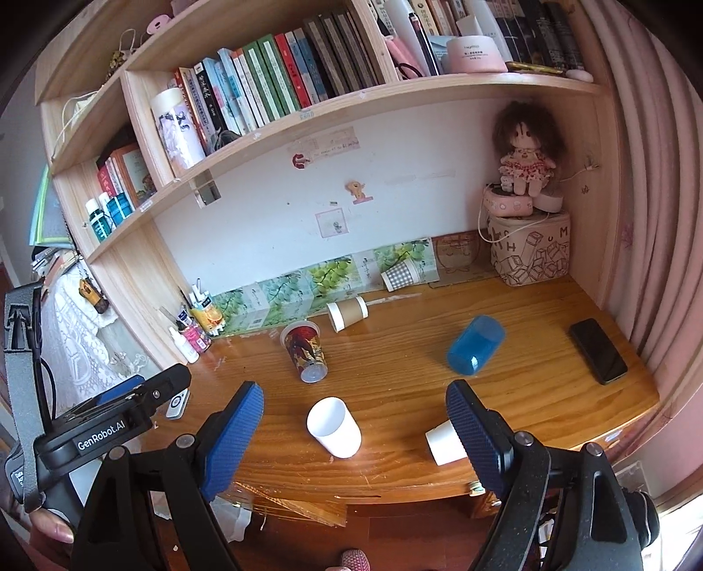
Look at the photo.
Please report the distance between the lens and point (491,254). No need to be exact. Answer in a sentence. Seen from the camera, point (491,254) lies at a depth of 26 inches.
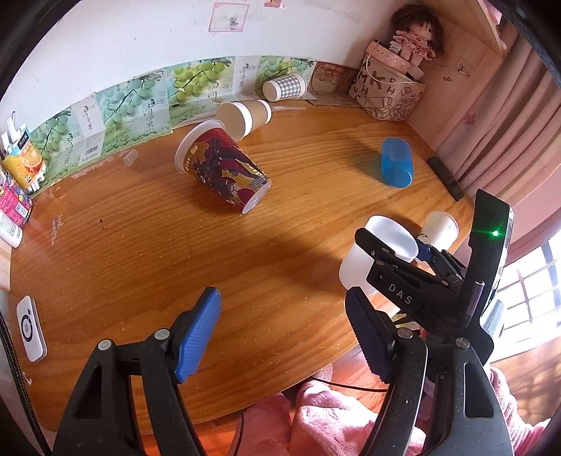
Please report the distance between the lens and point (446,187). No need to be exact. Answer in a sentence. Seen from the camera, point (446,187) lies at a depth of 18 inches.
